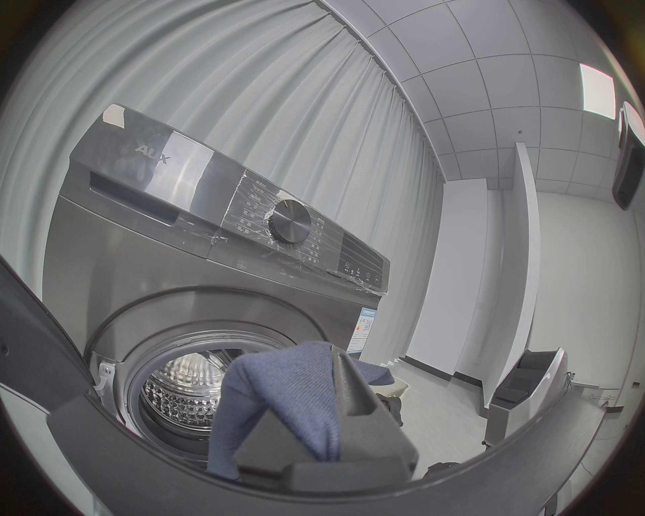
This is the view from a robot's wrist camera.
**Question:** does the spot at pixel x=460, y=256 exceed 3 m in distance from the camera
Reply YES or NO.
**Answer:** NO.

**Question:** what's the real distance the spot at pixel x=396, y=272 to the spot at pixel x=460, y=256
(in meters)
**Answer:** Approximately 1.35 m.

**Question:** Give the depth of the spot at pixel x=452, y=208 relative to the camera. (in meters)
**Answer:** Approximately 2.27 m.

**Question:** I want to know how far the spot at pixel x=275, y=109 is from the camera. (in meters)
**Answer:** Approximately 0.70 m.

**Question:** Need to know if the spot at pixel x=290, y=177 is further from the camera than the spot at pixel x=405, y=130. Reply YES or NO.
**Answer:** NO.

**Question:** Is the spot at pixel x=396, y=272 less than 3 m away from where the picture was taken? Reply YES or NO.
**Answer:** YES.

**Question:** Report the point-to-point distance between the spot at pixel x=405, y=130 and the spot at pixel x=308, y=148. (in meters)
**Answer:** Approximately 1.43 m.

**Question:** Please determine how far apart the spot at pixel x=290, y=177 and the spot at pixel x=452, y=208 are. (in meters)
**Answer:** Approximately 2.66 m.

